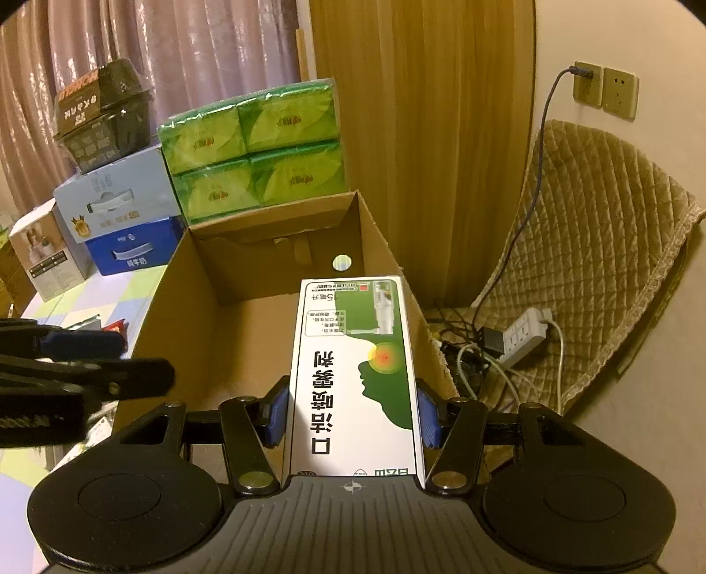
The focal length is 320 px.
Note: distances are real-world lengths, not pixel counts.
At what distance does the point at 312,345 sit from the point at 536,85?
820 mm

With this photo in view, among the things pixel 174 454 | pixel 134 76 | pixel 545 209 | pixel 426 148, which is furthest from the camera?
pixel 426 148

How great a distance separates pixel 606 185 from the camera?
41.5 cm

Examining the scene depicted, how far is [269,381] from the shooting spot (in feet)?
1.132

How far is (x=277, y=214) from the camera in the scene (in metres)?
0.368

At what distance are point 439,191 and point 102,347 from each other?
74.7 centimetres

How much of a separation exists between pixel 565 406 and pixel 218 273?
2.141 ft

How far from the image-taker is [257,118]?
1.275 feet

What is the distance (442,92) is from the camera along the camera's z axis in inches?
22.71

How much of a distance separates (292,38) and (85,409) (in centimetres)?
147.1

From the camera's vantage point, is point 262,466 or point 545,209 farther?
point 545,209

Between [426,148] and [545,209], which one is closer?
[545,209]

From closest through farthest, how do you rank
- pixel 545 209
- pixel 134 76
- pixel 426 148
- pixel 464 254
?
pixel 134 76 < pixel 545 209 < pixel 426 148 < pixel 464 254

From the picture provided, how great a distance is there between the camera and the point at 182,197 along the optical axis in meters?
0.451

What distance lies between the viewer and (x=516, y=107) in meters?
0.606

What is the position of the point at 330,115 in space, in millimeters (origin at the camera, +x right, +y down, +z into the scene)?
(-28, -255, 391)

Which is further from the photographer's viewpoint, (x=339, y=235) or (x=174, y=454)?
(x=339, y=235)

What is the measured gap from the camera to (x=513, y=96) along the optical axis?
587mm

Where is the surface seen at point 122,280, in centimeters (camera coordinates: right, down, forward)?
(-43.9, -4.9, 52.4)

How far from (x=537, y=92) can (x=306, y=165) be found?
604 millimetres

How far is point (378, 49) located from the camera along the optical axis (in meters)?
0.503

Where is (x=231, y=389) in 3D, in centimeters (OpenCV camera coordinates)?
(-13.1, 9.1, 33.7)

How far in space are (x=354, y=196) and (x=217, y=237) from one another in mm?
171
